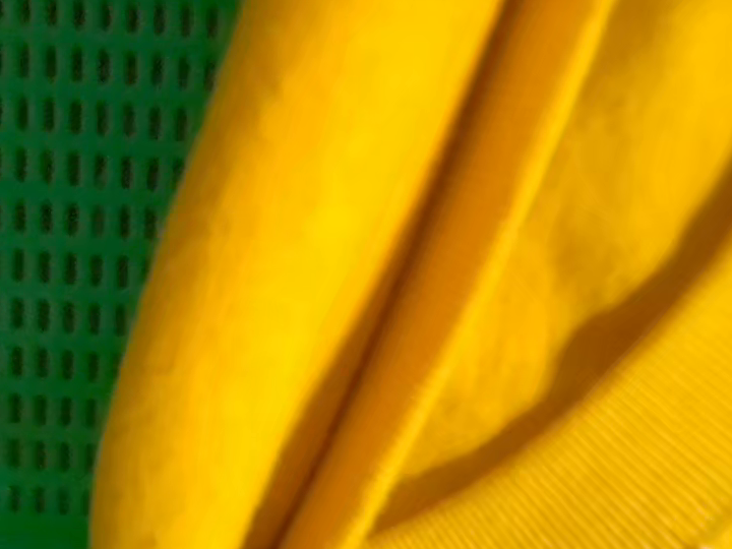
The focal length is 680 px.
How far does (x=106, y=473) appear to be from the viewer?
3.09 inches

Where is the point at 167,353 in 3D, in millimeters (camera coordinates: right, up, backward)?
(-23, -9, -77)

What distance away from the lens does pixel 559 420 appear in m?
0.10

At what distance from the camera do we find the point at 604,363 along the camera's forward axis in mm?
105

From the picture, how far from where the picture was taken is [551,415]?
103mm

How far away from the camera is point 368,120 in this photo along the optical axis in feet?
0.26

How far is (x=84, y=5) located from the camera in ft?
0.55

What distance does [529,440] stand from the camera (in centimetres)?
10.2

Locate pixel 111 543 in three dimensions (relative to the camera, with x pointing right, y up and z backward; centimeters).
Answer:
(-3.0, -3.0, -7.5)

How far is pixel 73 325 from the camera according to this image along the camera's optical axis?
17.3 centimetres

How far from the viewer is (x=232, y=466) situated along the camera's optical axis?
0.08m

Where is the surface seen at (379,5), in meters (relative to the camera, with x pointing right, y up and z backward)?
(0.000, 0.025, -0.075)

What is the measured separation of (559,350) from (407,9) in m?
0.05
